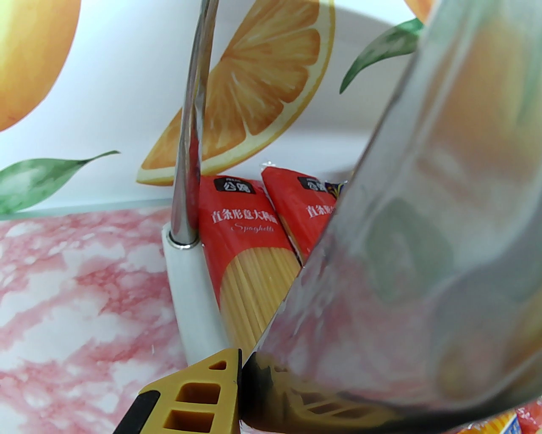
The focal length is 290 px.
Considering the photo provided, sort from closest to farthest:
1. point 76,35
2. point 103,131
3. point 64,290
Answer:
point 76,35 → point 64,290 → point 103,131

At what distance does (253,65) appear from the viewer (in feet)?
0.96

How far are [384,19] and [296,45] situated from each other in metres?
0.13

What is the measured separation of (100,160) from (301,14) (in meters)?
0.30

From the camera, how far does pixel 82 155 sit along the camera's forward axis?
0.30 m

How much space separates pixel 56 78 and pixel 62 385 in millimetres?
320

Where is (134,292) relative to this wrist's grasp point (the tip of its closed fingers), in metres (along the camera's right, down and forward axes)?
(-0.130, 0.031, 0.179)

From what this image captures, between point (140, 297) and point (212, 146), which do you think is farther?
point (212, 146)

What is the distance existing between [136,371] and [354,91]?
1.367 ft

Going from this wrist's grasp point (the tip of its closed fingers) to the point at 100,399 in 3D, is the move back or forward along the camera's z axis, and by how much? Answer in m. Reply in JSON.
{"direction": "forward", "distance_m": 0.092}

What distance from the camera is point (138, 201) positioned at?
36.5 centimetres

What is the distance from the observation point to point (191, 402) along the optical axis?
61 millimetres

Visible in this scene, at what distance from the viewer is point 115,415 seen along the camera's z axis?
0.579 ft

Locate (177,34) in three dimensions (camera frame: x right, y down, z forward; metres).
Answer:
(-0.089, -0.192, 0.241)

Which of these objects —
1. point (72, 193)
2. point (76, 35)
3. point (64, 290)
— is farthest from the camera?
point (72, 193)

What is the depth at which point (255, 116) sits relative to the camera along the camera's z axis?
343mm

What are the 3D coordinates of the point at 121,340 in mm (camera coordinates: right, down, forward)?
(-136, 117, 231)

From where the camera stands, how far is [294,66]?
30.3 centimetres

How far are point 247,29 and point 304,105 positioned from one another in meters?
0.13

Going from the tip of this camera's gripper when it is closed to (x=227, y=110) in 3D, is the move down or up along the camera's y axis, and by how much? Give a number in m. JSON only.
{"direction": "up", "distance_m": 0.176}

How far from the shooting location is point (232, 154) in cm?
37.5

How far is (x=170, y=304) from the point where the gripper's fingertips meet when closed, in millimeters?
205

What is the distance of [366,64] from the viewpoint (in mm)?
319

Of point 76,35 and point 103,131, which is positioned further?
point 103,131

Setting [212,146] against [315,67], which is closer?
[315,67]

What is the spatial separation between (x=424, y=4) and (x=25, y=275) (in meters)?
0.63

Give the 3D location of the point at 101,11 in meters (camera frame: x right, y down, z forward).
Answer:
(-0.165, -0.211, 0.190)
